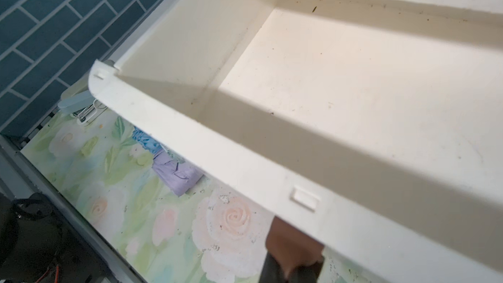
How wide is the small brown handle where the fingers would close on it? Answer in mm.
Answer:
around 17 millimeters
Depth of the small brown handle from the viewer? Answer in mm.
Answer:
around 81 millimeters
